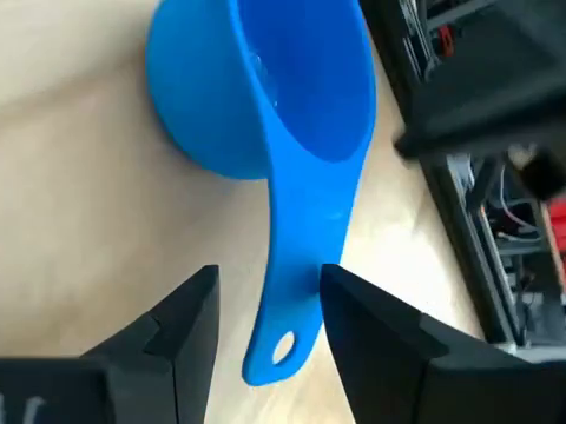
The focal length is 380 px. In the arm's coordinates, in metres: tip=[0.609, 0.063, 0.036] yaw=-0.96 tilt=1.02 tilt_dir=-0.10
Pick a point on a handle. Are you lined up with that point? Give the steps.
Handle: pixel (298, 265)
Spot straight below the gripper: (269, 278)
Gap right in the picture ≈ -0.002 m
Gap up in the picture ≈ 0.002 m
Picture right, in the arm's axes = (cos(yaw), sin(yaw)) = (cos(-0.96), sin(-0.96)) = (0.574, -0.819)
Picture up, in the arm's axes = (-sin(yaw), cos(yaw)) = (0.819, 0.574)
Move = gap right · picture right + gap up · picture up = -0.002 · (0.574, -0.819) + 0.002 · (0.819, 0.574) = (0.000, 0.003) m
Goal = tip + move = (0.609, 0.063) + (0.000, 0.003) = (0.609, 0.066) m
Length of the move = √(0.000² + 0.003²) = 0.003 m
Lined up (within 0.02 m)? 0.003 < 0.02, so yes
